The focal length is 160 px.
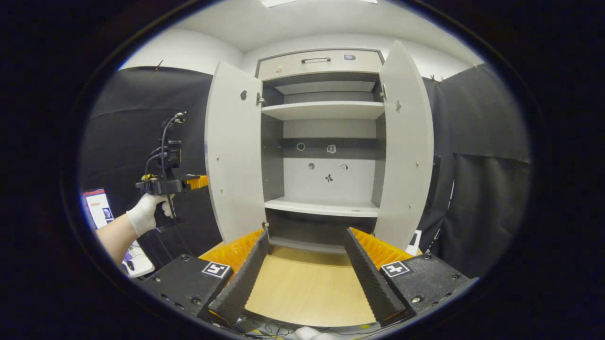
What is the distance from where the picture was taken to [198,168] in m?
0.88

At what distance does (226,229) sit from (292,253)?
458 mm

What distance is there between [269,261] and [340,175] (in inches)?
24.31

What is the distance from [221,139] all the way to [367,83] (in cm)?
60.7

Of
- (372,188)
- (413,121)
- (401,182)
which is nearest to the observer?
(413,121)

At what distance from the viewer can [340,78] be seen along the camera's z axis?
1.539ft

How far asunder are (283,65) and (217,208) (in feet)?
2.06

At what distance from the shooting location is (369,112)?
0.50 meters

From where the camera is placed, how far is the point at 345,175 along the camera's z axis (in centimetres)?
73.7

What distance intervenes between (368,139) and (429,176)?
20.95 inches

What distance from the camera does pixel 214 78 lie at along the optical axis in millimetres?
282

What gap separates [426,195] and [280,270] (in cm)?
68.4

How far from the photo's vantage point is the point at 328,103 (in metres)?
0.45

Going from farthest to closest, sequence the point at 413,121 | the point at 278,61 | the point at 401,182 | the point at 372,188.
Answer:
the point at 372,188
the point at 278,61
the point at 401,182
the point at 413,121

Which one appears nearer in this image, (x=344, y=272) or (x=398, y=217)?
(x=398, y=217)

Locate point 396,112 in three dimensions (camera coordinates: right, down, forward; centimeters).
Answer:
(24.1, -18.0, 30.6)

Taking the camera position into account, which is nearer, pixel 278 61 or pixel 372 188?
pixel 278 61

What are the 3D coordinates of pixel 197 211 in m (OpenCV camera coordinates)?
(-0.750, 0.306, 0.845)

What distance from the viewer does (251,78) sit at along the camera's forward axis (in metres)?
0.43

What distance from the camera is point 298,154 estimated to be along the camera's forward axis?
780mm

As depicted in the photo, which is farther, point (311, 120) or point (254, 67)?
point (311, 120)

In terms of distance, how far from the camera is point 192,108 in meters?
0.77

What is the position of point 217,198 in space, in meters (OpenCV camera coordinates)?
(-0.238, 0.076, 0.363)
